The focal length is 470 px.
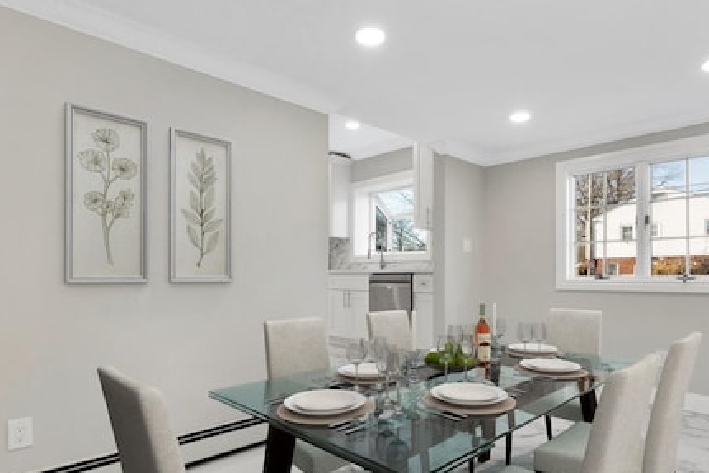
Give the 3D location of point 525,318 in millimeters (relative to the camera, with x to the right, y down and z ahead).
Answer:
(1652, 797, 4372)

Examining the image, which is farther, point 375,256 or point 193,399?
point 375,256

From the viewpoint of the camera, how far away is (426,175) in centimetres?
445

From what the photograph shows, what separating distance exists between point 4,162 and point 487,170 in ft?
12.9

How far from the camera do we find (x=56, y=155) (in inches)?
90.3

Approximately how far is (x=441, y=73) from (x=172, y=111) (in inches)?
62.3

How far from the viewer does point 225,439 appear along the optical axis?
279 centimetres

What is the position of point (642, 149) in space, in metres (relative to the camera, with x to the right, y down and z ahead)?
(2.36, -0.71, 3.69)

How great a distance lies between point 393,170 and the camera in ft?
19.0

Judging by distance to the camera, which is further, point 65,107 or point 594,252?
point 594,252

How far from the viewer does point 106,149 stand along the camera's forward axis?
243cm

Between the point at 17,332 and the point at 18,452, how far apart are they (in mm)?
522

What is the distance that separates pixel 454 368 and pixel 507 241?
9.52ft

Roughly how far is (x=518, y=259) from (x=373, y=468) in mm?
3714

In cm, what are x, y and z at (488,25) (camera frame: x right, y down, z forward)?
(68, -105, 234)

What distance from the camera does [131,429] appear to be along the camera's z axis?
1.03 m

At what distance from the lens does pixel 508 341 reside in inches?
147

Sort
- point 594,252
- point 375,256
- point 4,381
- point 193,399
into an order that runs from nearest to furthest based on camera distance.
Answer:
point 4,381, point 193,399, point 594,252, point 375,256

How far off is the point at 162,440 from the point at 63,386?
5.33 ft

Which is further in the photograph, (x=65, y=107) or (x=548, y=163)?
(x=548, y=163)

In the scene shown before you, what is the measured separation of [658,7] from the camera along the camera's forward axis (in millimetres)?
2099

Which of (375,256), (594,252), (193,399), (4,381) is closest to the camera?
(4,381)

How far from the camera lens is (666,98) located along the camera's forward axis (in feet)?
10.3
